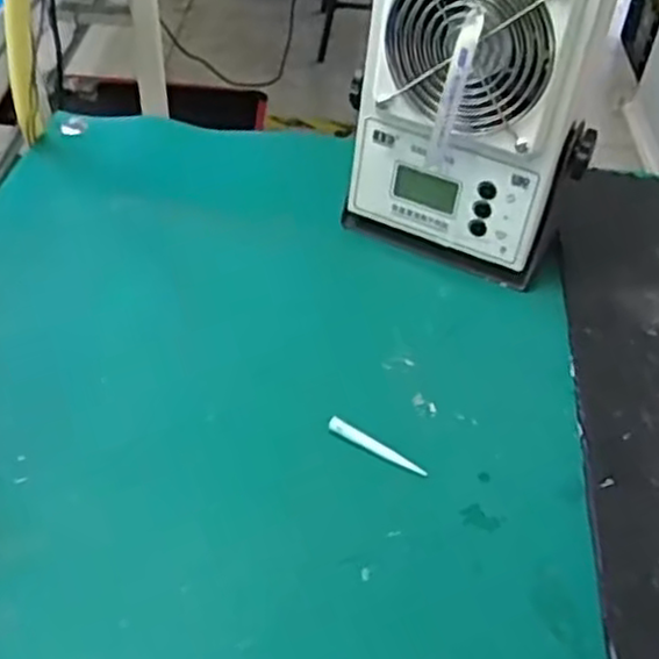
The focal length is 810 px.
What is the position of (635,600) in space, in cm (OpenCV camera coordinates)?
(16.9, 14.9, 43.4)

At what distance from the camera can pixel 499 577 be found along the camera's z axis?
17.74 inches

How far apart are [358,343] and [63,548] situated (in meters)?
0.23

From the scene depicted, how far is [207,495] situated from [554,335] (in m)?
0.28

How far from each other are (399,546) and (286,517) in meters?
0.07

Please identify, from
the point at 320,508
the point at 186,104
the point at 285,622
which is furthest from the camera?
the point at 186,104

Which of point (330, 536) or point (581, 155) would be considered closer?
point (330, 536)

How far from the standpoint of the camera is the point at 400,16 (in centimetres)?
54.3

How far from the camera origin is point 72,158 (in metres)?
0.72

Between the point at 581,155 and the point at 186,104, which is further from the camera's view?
the point at 186,104

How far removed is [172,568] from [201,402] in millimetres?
117

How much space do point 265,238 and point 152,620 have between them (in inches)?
12.35

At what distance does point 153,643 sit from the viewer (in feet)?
1.36

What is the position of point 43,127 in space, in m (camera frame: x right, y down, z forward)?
(-0.255, -0.181, 0.745)

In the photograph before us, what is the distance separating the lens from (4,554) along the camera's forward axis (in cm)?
44.9

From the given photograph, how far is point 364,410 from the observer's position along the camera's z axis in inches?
20.95

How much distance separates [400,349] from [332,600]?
0.20m

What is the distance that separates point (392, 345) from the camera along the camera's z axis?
57.4 centimetres

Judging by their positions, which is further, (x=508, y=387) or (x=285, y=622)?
(x=508, y=387)

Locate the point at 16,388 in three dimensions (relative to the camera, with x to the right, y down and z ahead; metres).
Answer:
(-0.198, 0.038, 0.524)

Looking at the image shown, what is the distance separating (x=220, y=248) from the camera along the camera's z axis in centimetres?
63.6

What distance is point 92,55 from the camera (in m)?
2.15

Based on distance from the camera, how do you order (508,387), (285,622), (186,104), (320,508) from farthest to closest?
(186,104) → (508,387) → (320,508) → (285,622)
